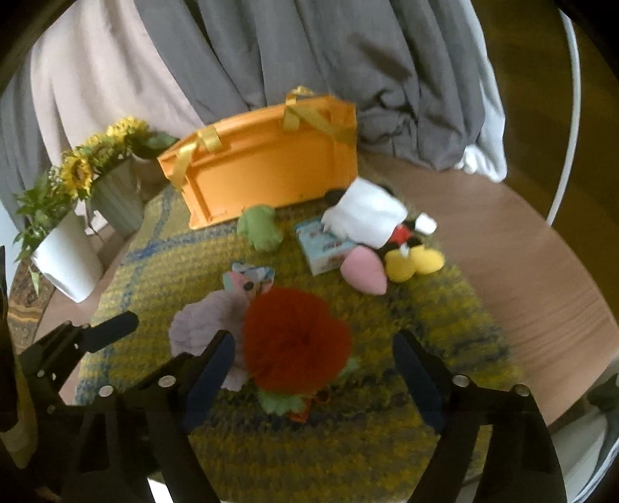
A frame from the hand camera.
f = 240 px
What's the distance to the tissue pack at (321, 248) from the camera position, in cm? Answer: 24.3 cm
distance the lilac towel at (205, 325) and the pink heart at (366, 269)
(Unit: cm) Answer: 14.4 cm
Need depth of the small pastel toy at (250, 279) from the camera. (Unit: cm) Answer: 21.8 cm
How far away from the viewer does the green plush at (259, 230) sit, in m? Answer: 0.276 m
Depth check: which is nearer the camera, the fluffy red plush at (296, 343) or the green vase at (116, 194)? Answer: The fluffy red plush
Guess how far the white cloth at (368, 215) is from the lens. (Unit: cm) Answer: 23.7 cm
